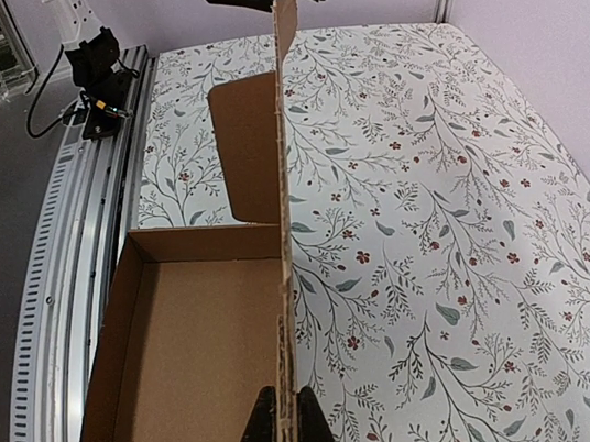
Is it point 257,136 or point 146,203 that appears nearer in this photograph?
point 257,136

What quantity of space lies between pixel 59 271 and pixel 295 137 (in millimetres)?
388

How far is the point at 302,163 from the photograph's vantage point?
52.4cm

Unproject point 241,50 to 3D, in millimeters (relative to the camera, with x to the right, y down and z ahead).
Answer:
(-109, -353, 715)

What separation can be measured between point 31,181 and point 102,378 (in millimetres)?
405

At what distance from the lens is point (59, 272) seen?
43.0 cm

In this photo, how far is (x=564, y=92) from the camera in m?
0.508

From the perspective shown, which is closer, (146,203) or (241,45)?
(146,203)

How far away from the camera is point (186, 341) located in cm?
37.0

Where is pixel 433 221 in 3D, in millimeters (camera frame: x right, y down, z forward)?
(178, 1, 462)

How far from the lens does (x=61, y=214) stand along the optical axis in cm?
48.4

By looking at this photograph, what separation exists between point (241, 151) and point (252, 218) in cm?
8.5

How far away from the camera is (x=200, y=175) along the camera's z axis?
51.8 cm

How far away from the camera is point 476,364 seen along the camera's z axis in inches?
14.03

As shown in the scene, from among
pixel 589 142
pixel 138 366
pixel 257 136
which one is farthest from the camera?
pixel 589 142

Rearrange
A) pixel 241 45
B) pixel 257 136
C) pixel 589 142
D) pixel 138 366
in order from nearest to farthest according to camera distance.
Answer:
1. pixel 257 136
2. pixel 138 366
3. pixel 589 142
4. pixel 241 45

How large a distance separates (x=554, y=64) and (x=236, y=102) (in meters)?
0.587

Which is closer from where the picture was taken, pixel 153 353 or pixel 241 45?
pixel 153 353

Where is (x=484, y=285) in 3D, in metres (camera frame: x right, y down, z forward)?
(0.228, 0.078, 0.409)

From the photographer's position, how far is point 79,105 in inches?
25.15

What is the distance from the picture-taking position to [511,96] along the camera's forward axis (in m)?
0.616

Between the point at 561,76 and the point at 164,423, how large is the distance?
0.761 meters

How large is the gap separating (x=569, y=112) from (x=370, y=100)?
0.360m
